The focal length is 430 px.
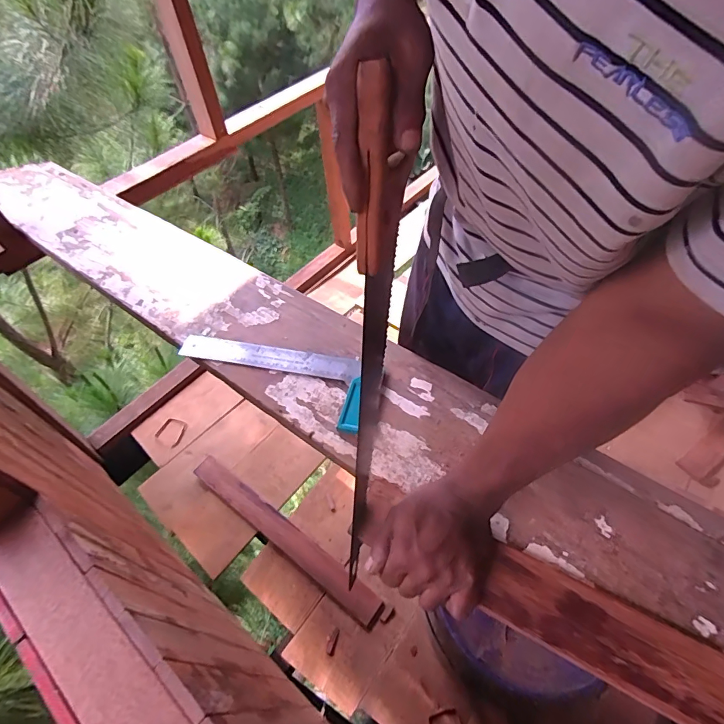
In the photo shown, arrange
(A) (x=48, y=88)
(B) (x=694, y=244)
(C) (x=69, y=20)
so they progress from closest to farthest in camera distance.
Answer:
1. (B) (x=694, y=244)
2. (C) (x=69, y=20)
3. (A) (x=48, y=88)

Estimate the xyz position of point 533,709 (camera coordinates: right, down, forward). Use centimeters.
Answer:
(34.4, 69.6, 86.2)

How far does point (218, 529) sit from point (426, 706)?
2.040 feet

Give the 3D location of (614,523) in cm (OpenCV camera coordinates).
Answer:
(26.2, 16.8, 44.7)

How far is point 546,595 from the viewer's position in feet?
1.32

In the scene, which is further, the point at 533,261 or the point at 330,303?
the point at 330,303

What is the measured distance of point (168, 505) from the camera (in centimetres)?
115.1

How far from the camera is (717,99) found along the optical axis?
0.14 meters

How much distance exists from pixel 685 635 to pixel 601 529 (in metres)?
0.10

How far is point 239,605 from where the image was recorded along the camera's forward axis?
2.23 m

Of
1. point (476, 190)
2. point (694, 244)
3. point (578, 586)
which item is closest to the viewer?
point (694, 244)

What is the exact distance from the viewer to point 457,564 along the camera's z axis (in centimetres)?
39.4

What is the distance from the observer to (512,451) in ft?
1.15

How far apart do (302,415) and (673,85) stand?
18.72 inches

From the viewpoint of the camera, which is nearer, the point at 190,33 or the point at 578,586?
the point at 578,586

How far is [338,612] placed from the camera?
98.9 cm

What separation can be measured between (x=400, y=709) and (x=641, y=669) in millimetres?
689

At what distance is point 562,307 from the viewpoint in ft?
1.25

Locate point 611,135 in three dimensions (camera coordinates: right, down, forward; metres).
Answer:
(0.100, -0.091, 0.172)

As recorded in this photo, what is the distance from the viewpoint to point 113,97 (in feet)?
6.59

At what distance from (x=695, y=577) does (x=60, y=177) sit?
51.61 inches

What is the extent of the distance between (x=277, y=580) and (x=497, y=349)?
2.764ft

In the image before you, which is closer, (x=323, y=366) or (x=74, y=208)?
(x=323, y=366)
